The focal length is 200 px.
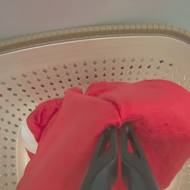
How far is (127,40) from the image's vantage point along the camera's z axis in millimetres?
220

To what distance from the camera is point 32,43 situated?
0.224 metres

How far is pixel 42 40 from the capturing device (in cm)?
22.3

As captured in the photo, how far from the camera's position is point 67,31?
0.716 feet
